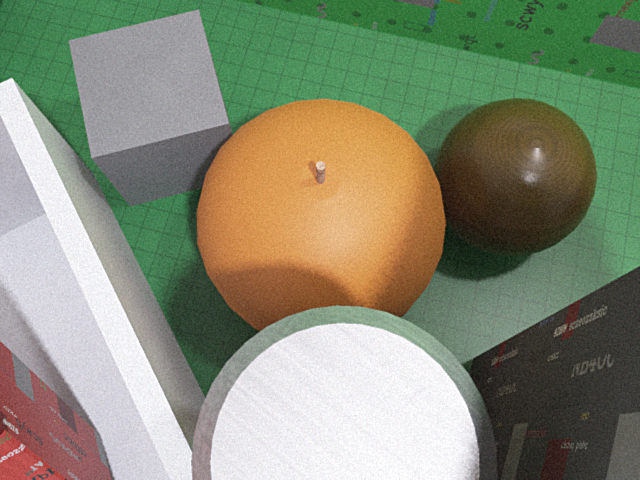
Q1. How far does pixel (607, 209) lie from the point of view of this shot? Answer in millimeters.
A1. 265 mm

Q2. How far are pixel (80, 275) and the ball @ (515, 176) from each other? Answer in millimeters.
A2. 136 mm

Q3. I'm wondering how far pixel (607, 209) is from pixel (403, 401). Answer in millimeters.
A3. 188 mm

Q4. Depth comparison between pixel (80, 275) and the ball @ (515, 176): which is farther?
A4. the ball @ (515, 176)

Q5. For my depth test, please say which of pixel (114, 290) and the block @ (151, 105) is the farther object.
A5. the block @ (151, 105)

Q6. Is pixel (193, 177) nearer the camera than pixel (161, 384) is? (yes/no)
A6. no

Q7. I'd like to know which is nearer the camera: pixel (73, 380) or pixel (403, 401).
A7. pixel (403, 401)

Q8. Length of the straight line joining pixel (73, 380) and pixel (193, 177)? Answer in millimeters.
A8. 88 mm

